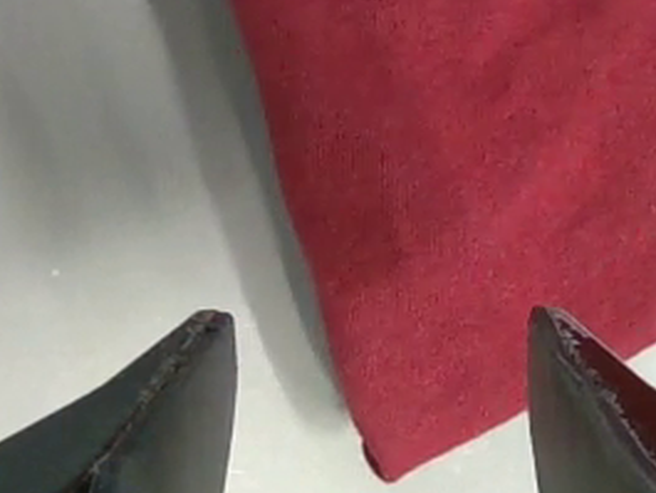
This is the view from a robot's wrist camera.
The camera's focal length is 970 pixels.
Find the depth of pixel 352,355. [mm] Around 176 millimeters.
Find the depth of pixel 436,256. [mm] Around 172 millimeters.
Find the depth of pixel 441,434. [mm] Around 193 millimeters.
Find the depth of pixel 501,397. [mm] Around 195 millimeters.
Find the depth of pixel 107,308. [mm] Around 172 millimeters.
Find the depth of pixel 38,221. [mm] Around 160 millimeters.
